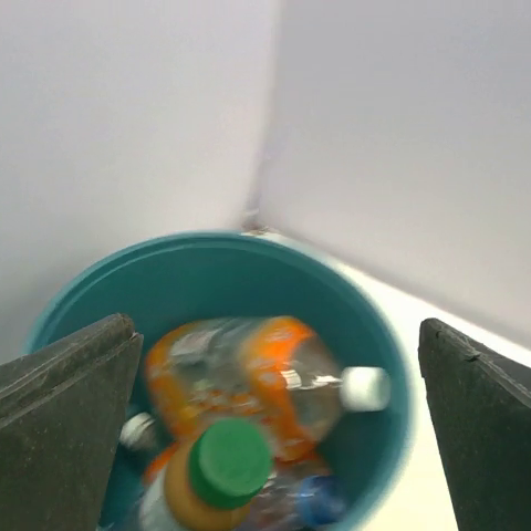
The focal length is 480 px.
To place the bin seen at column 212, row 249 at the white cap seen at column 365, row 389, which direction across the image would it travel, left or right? right
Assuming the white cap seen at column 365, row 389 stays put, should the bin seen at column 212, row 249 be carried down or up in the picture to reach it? down
